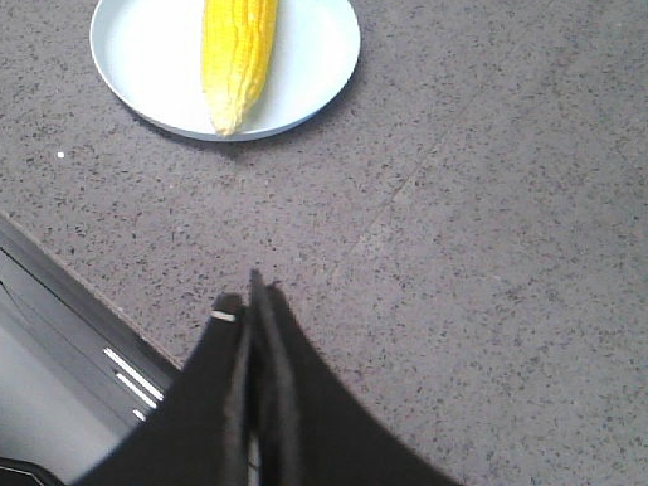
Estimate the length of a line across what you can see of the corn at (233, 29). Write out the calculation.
True size ≈ 4.5 cm
Opposite edges: (203, 26), (273, 33)
Size in the image = √((273 − 203)² + (33 − 26)²) = 70 px
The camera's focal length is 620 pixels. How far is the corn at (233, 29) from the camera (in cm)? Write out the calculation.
Distance from the camera = focal length × true size / size in the image = 620 × 4.5 / 70 = 39.9 cm
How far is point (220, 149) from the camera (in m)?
0.39
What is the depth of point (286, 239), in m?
0.36
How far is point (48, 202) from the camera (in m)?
0.37
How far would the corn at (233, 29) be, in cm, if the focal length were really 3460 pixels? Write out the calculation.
Distance from the camera = focal length × true size / size in the image = 3460 × 4.5 / 70 = 222.4 cm
